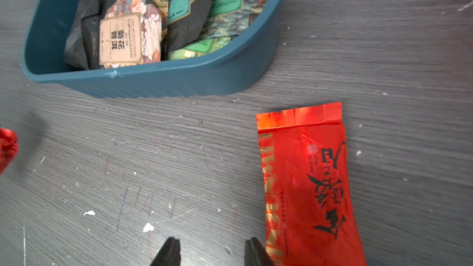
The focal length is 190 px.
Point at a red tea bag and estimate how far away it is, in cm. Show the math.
Pixel: (314, 247)
Endpoints: (266, 214), (350, 202)
Span in pixels = √((350 − 266)² + (214 − 202)²) = 85 px
True span ≈ 4.9 cm
Distance from the camera = focal length × true span ÷ span in pixels = 190 × 4.9 ÷ 85 = 11.0 cm
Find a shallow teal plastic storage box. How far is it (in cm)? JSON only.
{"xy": [222, 72], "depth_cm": 11.7}
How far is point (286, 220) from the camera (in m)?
0.121
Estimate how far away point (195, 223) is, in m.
0.152
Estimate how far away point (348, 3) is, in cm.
14.7
